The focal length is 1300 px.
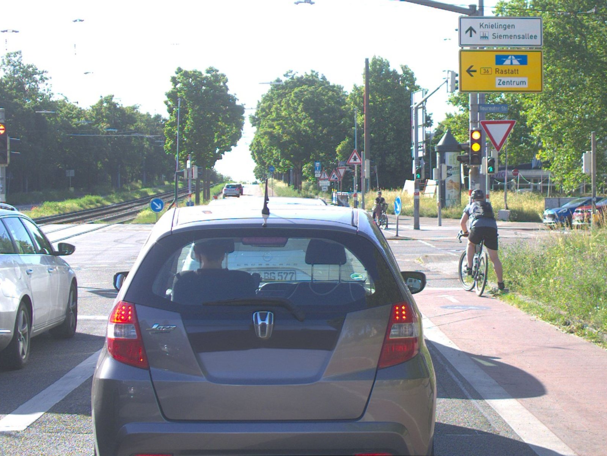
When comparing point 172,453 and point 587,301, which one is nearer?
point 172,453

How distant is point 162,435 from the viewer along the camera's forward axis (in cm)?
590

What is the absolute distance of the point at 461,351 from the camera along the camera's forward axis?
13.6 metres

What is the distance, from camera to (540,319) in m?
17.1

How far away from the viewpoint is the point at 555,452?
809 centimetres

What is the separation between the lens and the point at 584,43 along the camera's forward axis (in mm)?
74450

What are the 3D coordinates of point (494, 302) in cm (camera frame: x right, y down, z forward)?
(289, 112, 1967)

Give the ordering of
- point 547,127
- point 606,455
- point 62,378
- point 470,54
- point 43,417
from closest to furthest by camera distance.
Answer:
point 606,455 < point 43,417 < point 62,378 < point 470,54 < point 547,127

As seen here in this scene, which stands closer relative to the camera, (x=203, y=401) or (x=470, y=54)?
(x=203, y=401)

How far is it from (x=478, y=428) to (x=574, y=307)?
7701 millimetres

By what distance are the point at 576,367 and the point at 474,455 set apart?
4601 millimetres

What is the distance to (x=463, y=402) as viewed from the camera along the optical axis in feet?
33.3

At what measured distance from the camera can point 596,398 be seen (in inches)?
407

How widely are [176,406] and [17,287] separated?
593 centimetres

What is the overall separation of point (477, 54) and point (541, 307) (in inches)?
503

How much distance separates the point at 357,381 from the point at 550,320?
11.4 m

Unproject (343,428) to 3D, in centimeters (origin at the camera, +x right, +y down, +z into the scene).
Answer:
(18, 90, 590)

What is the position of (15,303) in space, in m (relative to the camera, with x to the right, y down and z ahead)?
(-2.50, 0.65, 11.31)

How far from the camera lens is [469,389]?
10857 millimetres

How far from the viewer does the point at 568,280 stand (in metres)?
16.1

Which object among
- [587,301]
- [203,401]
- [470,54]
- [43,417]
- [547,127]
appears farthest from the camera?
[547,127]

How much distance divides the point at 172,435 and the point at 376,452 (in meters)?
0.93

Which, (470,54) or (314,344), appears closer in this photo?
(314,344)
